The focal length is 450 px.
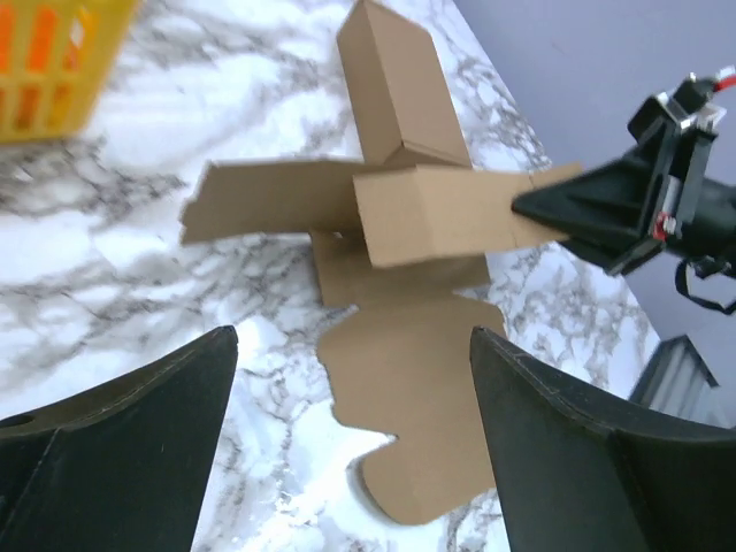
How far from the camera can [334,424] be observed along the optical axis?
0.988ft

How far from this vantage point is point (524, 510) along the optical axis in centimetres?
10.0

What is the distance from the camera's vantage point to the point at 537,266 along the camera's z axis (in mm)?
533

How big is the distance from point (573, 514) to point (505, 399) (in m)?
0.039

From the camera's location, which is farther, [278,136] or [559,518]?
[278,136]

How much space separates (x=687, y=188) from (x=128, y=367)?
352mm

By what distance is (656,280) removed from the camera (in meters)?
0.669

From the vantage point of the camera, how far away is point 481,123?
592 millimetres

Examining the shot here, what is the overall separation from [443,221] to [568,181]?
0.354 ft

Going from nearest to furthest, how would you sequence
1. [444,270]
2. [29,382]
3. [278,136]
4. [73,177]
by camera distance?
[29,382], [73,177], [278,136], [444,270]

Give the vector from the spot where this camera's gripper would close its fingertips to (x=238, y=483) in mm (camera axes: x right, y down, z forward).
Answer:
(-69, 96, 104)

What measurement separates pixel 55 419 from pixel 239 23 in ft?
1.363

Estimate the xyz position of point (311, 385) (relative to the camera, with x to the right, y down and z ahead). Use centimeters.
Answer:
(-4.0, 7.0, 30.3)

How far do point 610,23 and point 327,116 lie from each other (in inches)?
18.21

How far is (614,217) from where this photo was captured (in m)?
0.303

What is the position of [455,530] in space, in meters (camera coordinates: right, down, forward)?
(0.062, 0.181, 0.324)

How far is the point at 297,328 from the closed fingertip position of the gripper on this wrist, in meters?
0.171

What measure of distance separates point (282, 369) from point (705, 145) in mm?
316

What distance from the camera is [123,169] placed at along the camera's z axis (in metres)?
0.285

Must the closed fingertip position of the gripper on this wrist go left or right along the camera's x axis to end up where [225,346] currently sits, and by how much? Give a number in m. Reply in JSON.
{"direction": "left", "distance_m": 0.039}

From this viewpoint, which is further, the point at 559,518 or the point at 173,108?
the point at 173,108

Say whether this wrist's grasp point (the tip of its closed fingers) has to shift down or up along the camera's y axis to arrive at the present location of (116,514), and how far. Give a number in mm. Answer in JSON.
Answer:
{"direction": "down", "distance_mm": 24}

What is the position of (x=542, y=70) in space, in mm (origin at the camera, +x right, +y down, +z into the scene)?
(263, -324, 687)

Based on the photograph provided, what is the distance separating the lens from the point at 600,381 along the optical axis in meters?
0.516

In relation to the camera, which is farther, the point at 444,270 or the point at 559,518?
the point at 444,270

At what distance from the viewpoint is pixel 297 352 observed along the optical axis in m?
0.306

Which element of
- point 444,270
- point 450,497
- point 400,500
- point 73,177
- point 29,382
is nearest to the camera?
point 29,382
